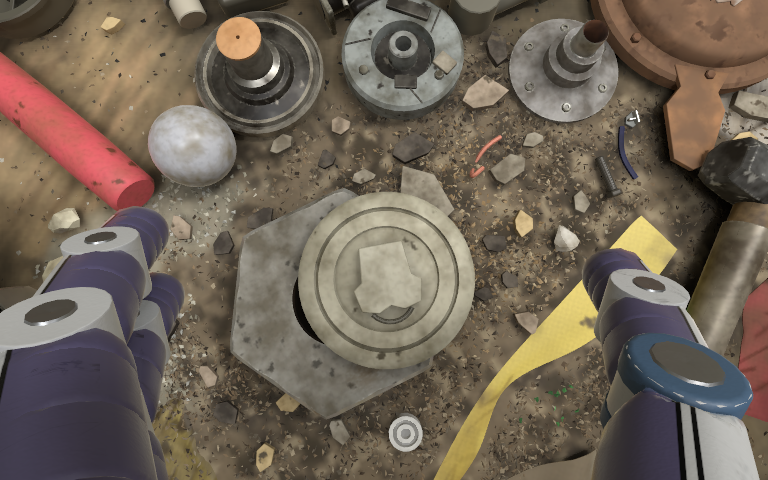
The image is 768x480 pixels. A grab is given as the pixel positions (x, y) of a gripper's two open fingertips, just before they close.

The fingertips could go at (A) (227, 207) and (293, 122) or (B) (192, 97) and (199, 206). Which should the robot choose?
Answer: B

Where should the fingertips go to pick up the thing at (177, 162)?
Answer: [[166, 193], [231, 108]]

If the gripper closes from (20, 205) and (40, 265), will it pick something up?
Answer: No

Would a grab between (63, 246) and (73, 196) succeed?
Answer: Yes

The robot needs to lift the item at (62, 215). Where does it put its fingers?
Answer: [[56, 203], [78, 241]]

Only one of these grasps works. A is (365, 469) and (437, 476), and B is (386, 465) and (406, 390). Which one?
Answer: B

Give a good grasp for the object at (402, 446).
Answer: [[374, 433], [434, 426]]

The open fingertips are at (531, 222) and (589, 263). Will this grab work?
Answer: No

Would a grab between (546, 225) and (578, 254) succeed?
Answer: Yes

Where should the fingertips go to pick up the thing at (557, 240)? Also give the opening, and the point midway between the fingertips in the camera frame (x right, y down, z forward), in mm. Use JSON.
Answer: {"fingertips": [[554, 214], [568, 264]], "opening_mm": 42, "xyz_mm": [145, -1, 321]}

